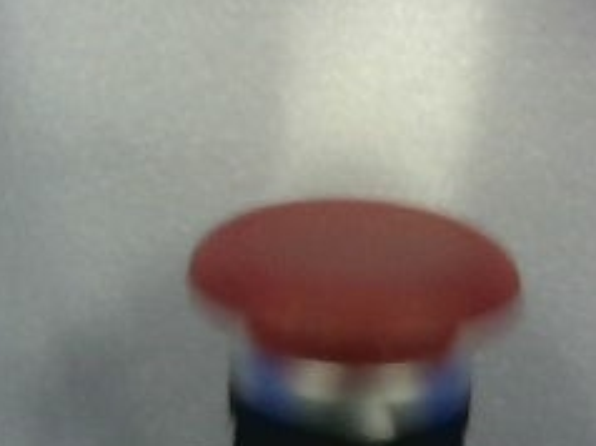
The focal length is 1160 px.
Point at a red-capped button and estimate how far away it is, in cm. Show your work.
Location: (344, 281)
Edges: (191, 281), (519, 281)
Size in the image = 519 - 191 = 328 px
True size ≈ 4.4 cm
Distance from the camera = focal length × true size / size in the image = 1160 × 4.4 / 328 = 15.6 cm
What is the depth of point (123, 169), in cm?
16.1
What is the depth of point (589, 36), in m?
0.157
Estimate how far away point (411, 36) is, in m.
0.157
